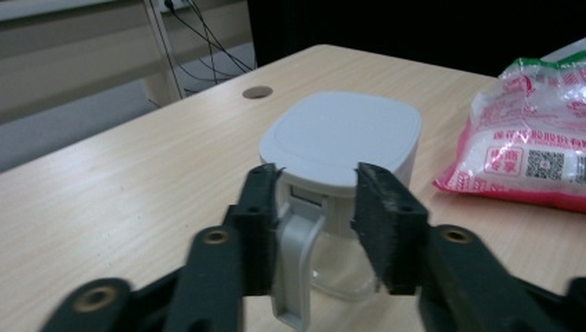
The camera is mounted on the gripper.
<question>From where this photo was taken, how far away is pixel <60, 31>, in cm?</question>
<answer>118.2 cm</answer>
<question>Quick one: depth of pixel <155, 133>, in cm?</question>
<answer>39.8 cm</answer>
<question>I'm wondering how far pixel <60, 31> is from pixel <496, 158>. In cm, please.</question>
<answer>153.4 cm</answer>
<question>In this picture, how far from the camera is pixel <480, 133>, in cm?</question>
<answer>26.6 cm</answer>
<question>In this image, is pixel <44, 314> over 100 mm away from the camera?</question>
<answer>yes</answer>
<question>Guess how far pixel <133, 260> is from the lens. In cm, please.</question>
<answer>23.8 cm</answer>
